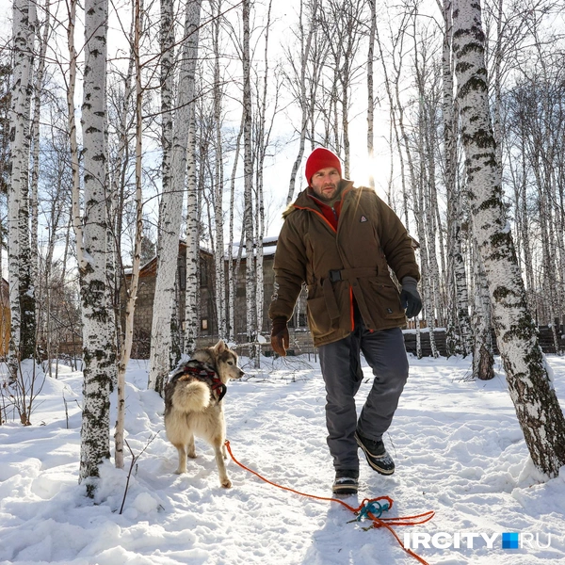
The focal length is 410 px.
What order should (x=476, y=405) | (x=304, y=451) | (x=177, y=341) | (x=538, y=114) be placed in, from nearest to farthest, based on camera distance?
(x=304, y=451) < (x=476, y=405) < (x=177, y=341) < (x=538, y=114)

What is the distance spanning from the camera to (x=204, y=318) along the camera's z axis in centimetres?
2567

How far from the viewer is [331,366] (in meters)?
3.07

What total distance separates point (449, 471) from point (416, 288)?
4.94 ft

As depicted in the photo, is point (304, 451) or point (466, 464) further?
point (304, 451)

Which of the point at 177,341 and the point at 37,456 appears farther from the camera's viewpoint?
the point at 177,341

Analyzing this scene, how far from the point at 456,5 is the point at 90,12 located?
2905 millimetres

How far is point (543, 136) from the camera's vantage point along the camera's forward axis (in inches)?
587

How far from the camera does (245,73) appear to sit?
41.2 ft

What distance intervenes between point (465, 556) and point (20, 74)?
396 inches

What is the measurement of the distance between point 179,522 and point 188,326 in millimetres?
8904

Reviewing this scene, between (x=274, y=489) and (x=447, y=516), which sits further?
(x=274, y=489)

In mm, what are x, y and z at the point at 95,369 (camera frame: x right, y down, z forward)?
(-1295, 604, 2871)

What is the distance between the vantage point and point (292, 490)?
10.2ft

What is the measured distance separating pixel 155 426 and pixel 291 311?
258 centimetres

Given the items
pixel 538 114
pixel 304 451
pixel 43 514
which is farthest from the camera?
pixel 538 114

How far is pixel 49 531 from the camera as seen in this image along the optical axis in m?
2.10

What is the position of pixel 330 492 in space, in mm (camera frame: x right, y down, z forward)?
(358, 1546, 3057)

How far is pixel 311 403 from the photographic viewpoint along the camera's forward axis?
259 inches

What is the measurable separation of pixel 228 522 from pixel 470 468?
1922 mm

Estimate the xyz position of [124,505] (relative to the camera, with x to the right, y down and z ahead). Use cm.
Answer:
(-96, 135, 252)

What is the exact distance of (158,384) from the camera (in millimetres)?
6133

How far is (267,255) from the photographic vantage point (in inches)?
919
